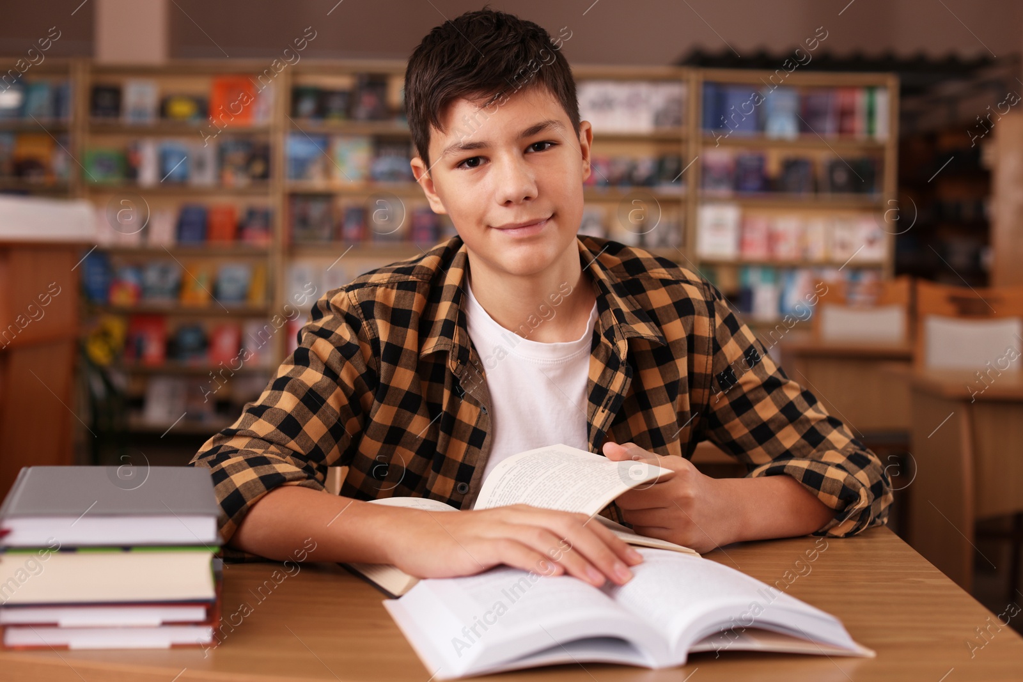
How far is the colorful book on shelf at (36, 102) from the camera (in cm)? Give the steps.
Endpoints: (39, 81), (39, 119)
True span ≈ 24.0 cm
Apparent span = 119 - 81 = 38 px
Focal length ≈ 880 px
Distance = focal length · true span / apparent span = 880 · 24.0 / 38 = 555.8 cm
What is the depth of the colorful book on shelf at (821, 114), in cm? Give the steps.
Endpoints: (819, 89), (819, 134)
True span ≈ 28.6 cm
Apparent span = 134 - 89 = 45 px
Distance = focal length · true span / apparent span = 880 · 28.6 / 45 = 559.3 cm
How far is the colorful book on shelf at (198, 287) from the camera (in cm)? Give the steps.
Endpoints: (196, 262), (196, 306)
True span ≈ 28.4 cm
Apparent span = 306 - 262 = 44 px
Distance = focal length · true span / apparent span = 880 · 28.4 / 44 = 568.0 cm
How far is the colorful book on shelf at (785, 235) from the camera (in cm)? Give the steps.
Endpoints: (785, 216), (785, 260)
True span ≈ 28.4 cm
Apparent span = 260 - 216 = 44 px
Distance = focal length · true span / apparent span = 880 · 28.4 / 44 = 568.0 cm
